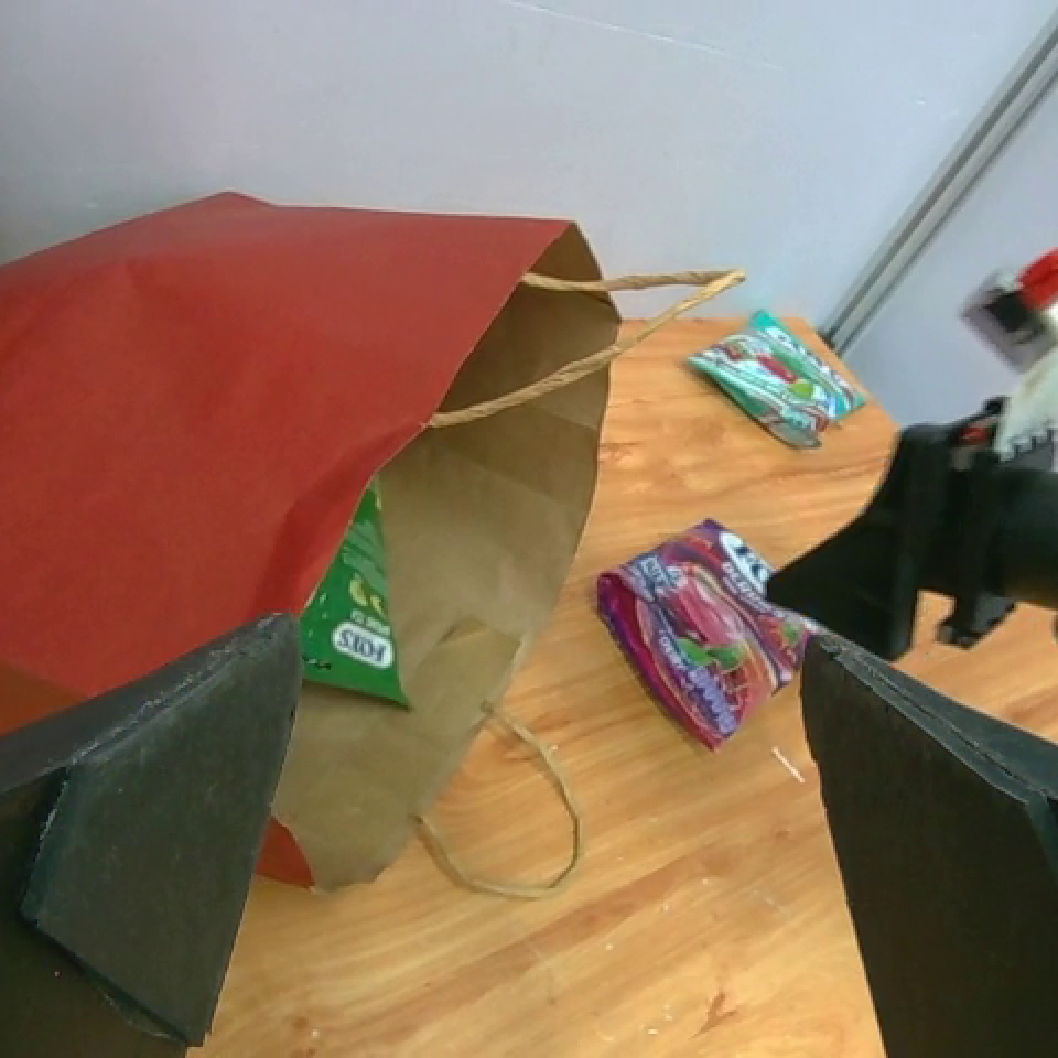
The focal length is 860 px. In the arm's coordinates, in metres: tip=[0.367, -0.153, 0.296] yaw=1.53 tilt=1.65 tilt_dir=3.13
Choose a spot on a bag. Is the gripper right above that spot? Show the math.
Bag: pixel (109, 446)
Spot straight below the gripper: (303, 1048)
Gap right in the picture ≈ -0.117 m
Gap up in the picture ≈ 0.117 m
Picture right, in the arm's axes = (cos(yaw), sin(yaw)) = (cos(1.53), sin(1.53)) = (0.041, 0.999)
Picture up, in the arm's axes = (-sin(yaw), cos(yaw)) = (-0.999, 0.041)
Move = gap right × picture right + gap up × picture up = -0.117 × (0.041, 0.999) + 0.117 × (-0.999, 0.041) = (-0.122, -0.112) m
New position = tip + move = (0.367, -0.153) + (-0.122, -0.112) = (0.245, -0.265) m
Distance to move = √((-0.122)² + (-0.112)²) = 0.166 m
Lined up (within 0.02 m)? 0.166 ≥ 0.02, so no
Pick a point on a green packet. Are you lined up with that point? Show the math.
Green packet: pixel (349, 640)
Spot straight below the gripper: (303, 1048)
Gap right in the picture ≈ -0.021 m, ignoring height (the point only appears right of the landing spot because of the viewpoint)
Gap up in the picture ≈ 0.172 m
Picture right, in the arm's axes = (cos(yaw), sin(yaw)) = (cos(1.53), sin(1.53)) = (0.041, 0.999)
Picture up, in the arm's axes = (-sin(yaw), cos(yaw)) = (-0.999, 0.041)
Move = gap right × picture right + gap up × picture up = -0.021 × (0.041, 0.999) + 0.172 × (-0.999, 0.041) = (-0.173, -0.014) m
New position = tip + move = (0.367, -0.153) + (-0.173, -0.014) = (0.194, -0.167) m
Distance to move = √((-0.173)² + (-0.014)²) = 0.174 m
Lined up (within 0.02 m)? 0.174 ≥ 0.02, so no
